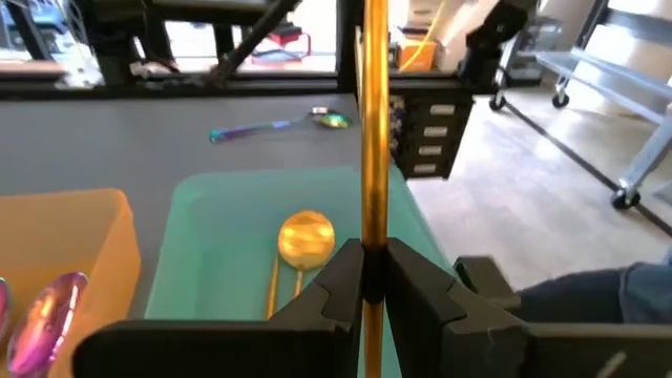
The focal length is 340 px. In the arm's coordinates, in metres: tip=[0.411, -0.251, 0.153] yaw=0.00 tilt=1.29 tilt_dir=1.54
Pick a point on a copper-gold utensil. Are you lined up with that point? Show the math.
Copper-gold utensil: at (375, 126)
Going straight down, the gripper lands at: (370, 251)
Error right in the picture ≈ -0.004 m
Error up in the picture ≈ 0.009 m
Picture right, in the arm's axes = (cos(yaw), sin(yaw)) = (cos(0.00), sin(0.00)) = (1.000, 0.000)
Picture up, in the arm's axes = (-sin(yaw), cos(yaw)) = (0.000, 1.000)
Move = error right · picture right + error up · picture up = -0.004 · (1.000, 0.000) + 0.009 · (0.000, 1.000) = (-0.004, 0.009) m
Goal = tip + move = (0.411, -0.251) + (-0.004, 0.009) = (0.407, -0.242) m
Distance to move = √((-0.004)² + 0.009²) = 0.010 m
Lined up (within 0.02 m)? 0.010 < 0.02, so yes
